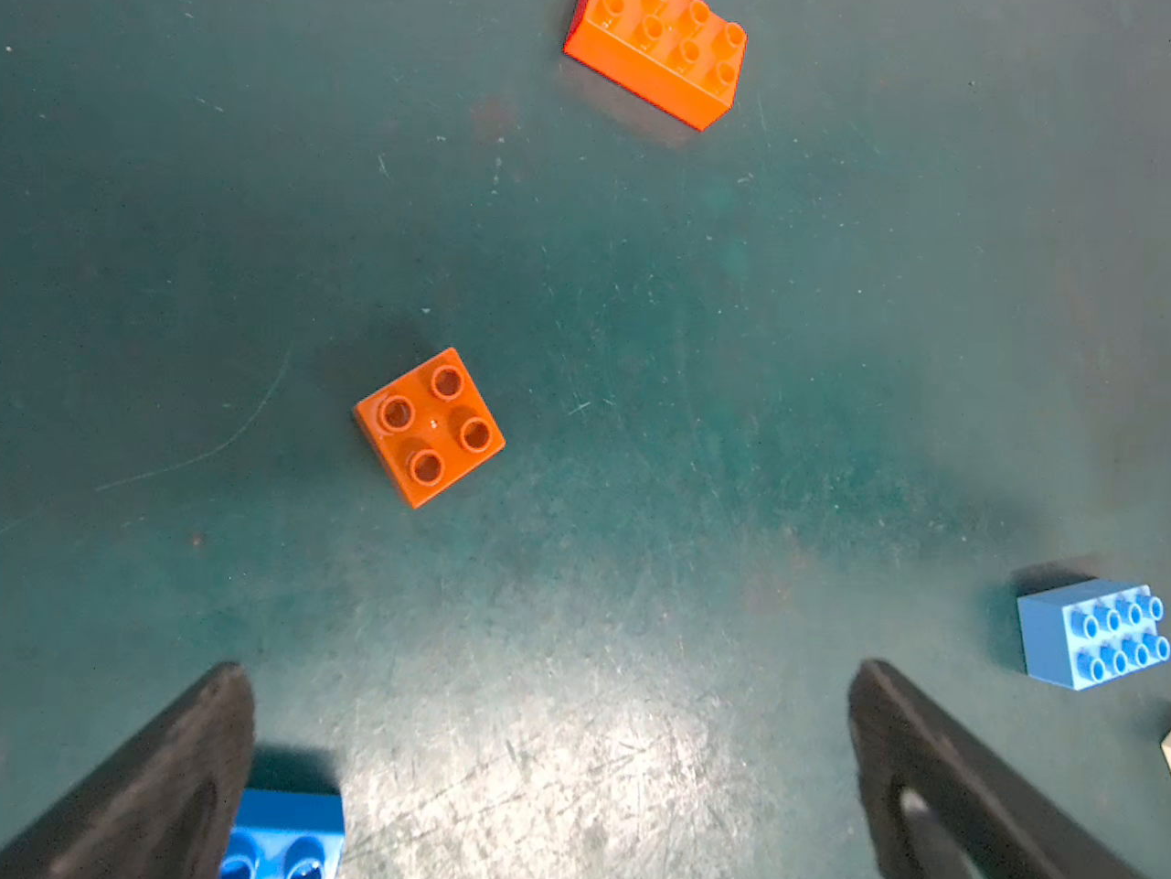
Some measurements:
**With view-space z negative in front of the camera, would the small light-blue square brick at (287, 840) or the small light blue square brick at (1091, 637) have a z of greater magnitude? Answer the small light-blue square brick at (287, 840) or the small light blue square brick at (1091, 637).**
the small light blue square brick

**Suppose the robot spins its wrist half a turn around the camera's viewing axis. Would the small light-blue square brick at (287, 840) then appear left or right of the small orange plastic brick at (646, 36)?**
right

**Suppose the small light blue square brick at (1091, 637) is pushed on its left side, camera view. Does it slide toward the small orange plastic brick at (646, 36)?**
no

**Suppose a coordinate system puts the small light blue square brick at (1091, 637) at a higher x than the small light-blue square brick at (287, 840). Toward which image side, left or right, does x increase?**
right

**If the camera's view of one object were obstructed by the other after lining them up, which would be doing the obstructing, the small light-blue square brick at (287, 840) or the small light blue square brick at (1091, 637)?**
the small light-blue square brick

